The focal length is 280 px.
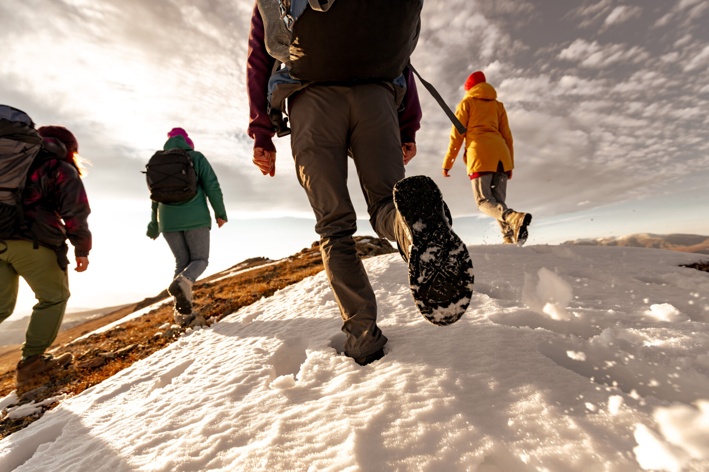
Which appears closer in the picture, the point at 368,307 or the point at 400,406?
the point at 400,406

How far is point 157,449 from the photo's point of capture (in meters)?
1.17

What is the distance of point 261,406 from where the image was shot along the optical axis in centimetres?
131

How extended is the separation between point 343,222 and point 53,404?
2973 mm

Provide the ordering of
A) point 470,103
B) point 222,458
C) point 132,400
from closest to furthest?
point 222,458, point 132,400, point 470,103

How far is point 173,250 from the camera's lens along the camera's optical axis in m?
3.95

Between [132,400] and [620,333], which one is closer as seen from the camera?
[620,333]

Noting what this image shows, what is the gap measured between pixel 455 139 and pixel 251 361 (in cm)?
444

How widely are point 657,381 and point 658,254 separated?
363 cm

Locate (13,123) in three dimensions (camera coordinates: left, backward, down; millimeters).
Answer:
(3435, -2844, -1136)

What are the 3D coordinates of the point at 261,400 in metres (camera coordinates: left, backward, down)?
(0.45, -1.36, 0.79)

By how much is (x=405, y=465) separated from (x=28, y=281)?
418cm

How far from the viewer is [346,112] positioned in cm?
161

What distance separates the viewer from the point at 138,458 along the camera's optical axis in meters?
1.15

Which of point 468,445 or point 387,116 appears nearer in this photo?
point 468,445

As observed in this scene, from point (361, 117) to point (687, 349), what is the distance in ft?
5.89

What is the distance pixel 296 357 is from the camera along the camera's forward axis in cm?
210

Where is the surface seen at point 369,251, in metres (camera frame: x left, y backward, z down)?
(-0.53, -9.71, 0.55)

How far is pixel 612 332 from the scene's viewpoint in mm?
1263

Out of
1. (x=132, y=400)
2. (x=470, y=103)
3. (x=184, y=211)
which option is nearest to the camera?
(x=132, y=400)

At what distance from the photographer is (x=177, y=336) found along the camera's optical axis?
11.0ft

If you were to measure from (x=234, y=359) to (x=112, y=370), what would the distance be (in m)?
1.74

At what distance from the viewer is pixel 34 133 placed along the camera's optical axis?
116 inches
